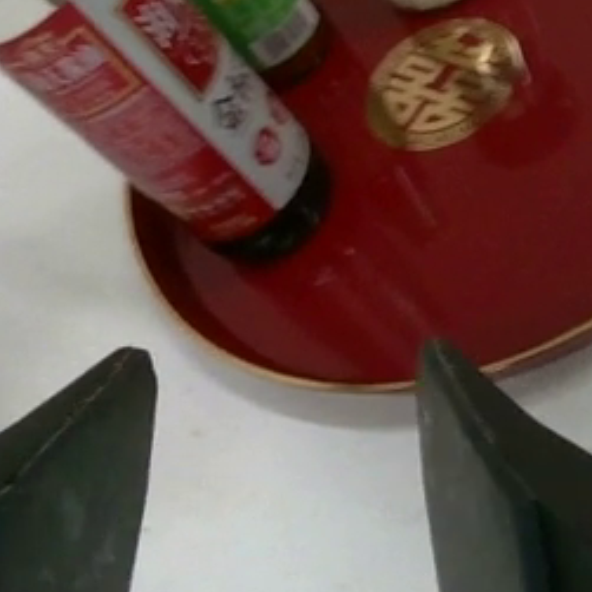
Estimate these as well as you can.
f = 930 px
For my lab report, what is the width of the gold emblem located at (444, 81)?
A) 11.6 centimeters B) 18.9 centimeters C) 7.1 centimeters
C
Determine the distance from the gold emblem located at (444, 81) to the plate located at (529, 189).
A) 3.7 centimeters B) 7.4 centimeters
B
